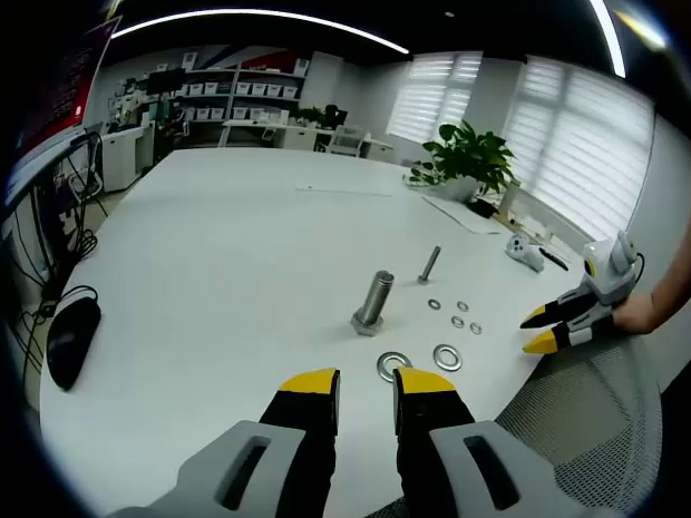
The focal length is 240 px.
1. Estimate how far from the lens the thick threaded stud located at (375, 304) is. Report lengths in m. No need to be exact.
The depth is 0.22 m.
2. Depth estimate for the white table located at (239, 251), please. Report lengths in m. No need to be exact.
Maybe 0.30 m.
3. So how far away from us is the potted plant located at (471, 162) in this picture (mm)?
About 818 mm.
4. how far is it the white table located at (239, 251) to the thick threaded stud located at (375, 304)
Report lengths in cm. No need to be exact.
They're about 20 cm apart.
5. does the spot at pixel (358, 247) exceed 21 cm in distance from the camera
yes
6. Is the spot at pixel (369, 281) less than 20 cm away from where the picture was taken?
no
